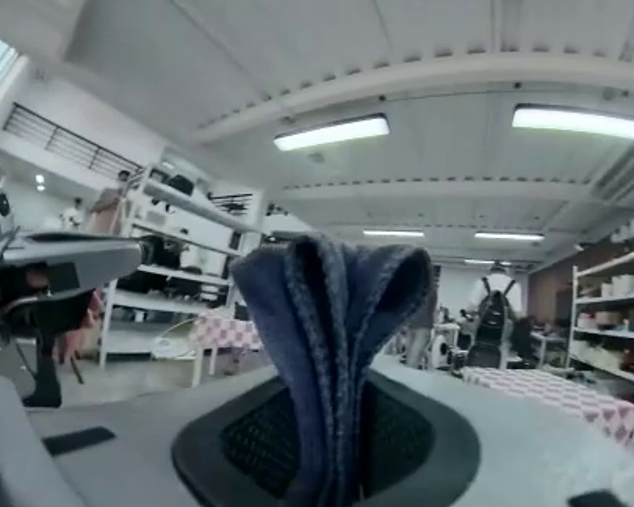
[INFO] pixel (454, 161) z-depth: 2509 mm
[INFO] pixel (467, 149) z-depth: 2215 mm
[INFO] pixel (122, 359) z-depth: 1917 mm
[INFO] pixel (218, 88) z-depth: 2027 mm
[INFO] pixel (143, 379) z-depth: 1731 mm
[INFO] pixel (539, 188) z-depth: 2323 mm
